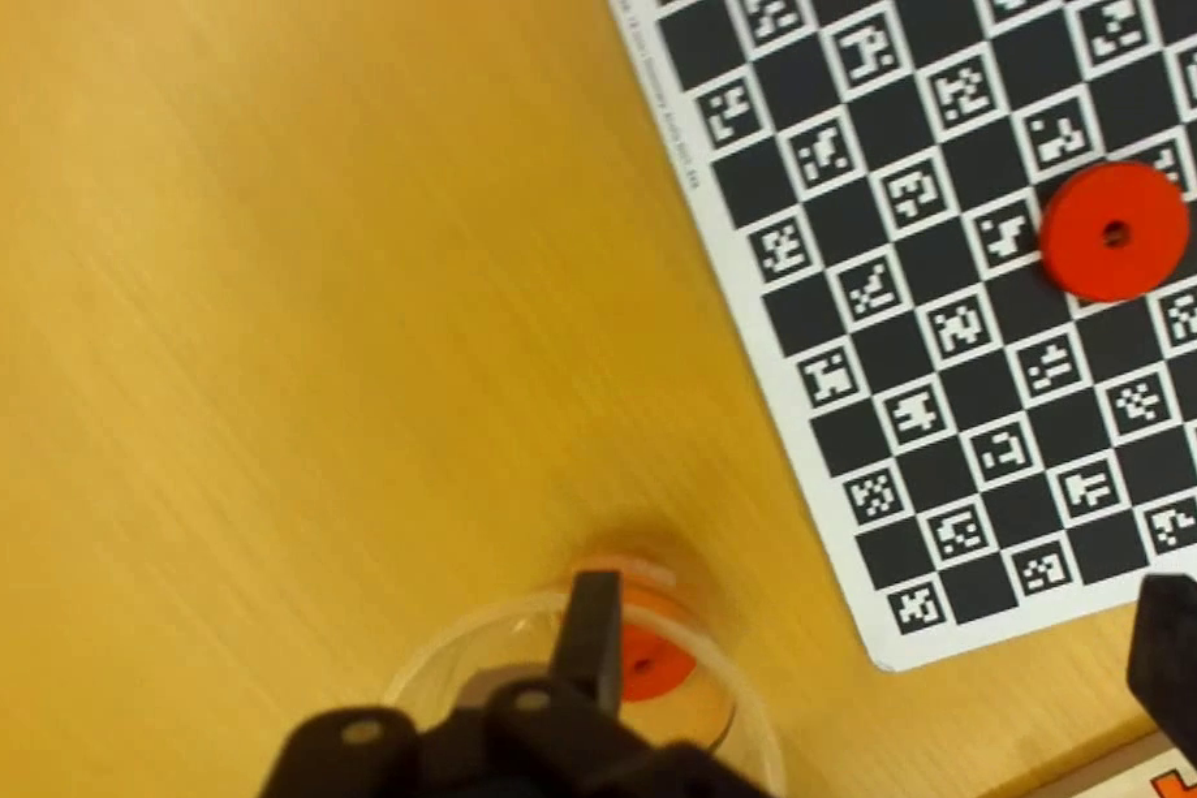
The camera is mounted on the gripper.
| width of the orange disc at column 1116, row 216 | 0.04 metres |
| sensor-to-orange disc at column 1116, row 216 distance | 0.25 metres |
